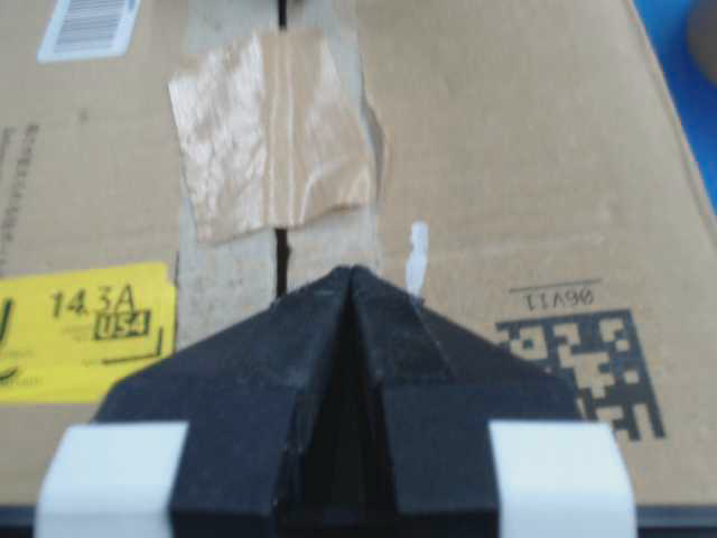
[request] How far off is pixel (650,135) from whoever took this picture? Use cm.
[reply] 17.6 centimetres, roughly.
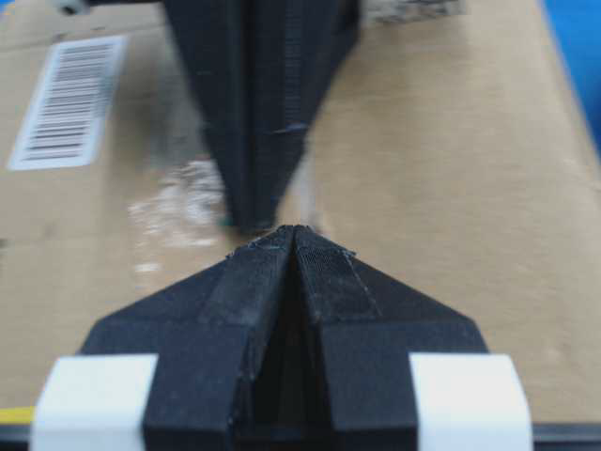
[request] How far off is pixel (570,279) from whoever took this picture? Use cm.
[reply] 15.2 centimetres, roughly.
